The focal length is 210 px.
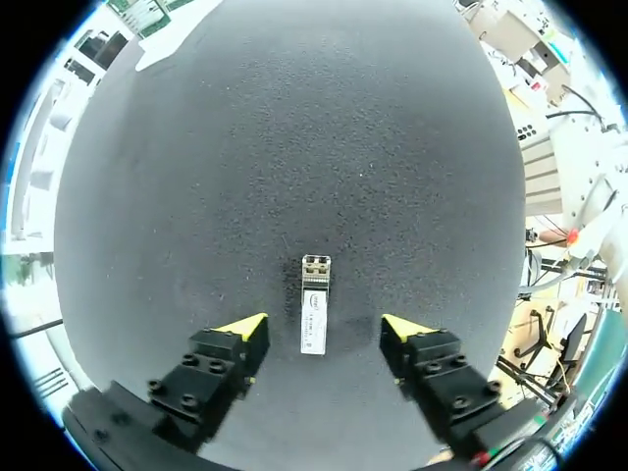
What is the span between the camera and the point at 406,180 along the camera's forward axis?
108 mm

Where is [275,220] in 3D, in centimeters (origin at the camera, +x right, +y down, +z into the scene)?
(-2.6, -1.0, 10.8)

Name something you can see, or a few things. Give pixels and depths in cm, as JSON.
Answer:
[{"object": "optical module", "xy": [314, 316], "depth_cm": 9.9}]

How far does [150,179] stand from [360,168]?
0.149 meters

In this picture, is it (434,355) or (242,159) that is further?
(242,159)

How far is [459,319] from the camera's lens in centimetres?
10.7

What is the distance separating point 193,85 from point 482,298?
10.84 inches

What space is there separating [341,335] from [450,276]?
0.243 feet

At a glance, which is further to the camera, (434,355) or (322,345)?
(322,345)

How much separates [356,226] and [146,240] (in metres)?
0.144

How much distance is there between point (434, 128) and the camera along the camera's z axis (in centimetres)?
10.9

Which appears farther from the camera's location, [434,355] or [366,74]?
[366,74]

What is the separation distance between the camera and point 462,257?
108mm

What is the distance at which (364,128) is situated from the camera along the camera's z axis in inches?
4.28

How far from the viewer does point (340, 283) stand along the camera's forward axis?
107 mm

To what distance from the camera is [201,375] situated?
50 mm

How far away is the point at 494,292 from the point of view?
0.108 m

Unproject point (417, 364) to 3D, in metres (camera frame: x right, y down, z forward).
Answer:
(0.035, 0.046, 0.061)
